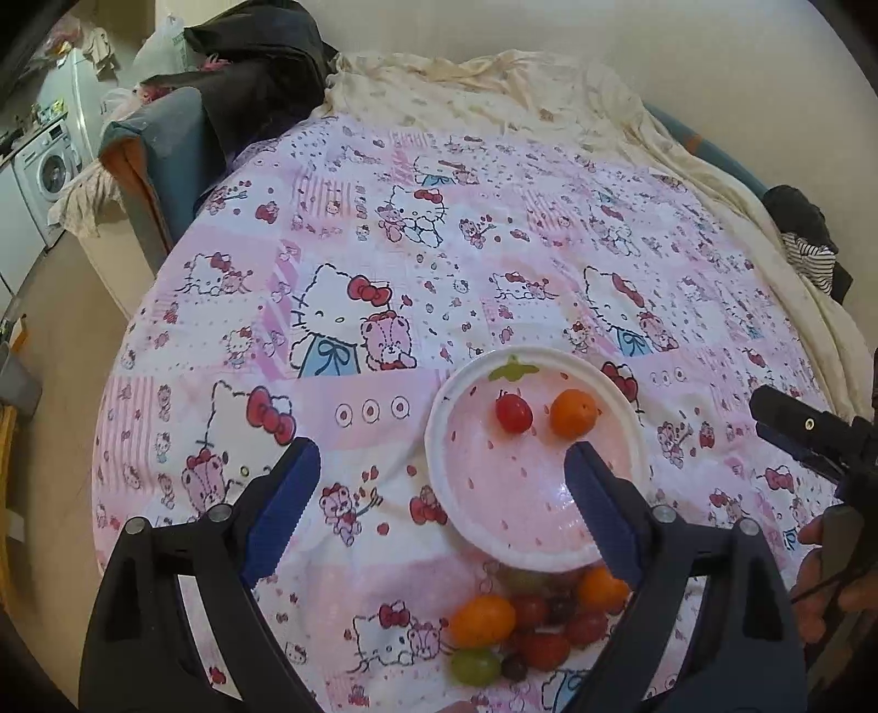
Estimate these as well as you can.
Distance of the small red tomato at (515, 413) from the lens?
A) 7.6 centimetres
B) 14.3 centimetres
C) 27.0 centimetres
C
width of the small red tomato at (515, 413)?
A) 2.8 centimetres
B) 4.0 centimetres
A
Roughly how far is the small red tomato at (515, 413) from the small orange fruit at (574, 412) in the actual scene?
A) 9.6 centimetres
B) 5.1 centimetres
B
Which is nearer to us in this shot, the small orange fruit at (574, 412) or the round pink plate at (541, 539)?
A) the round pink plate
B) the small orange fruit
A
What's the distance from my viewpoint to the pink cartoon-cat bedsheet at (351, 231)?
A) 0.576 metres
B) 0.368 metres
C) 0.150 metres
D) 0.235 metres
B
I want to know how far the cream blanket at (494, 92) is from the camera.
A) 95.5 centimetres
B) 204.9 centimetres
A
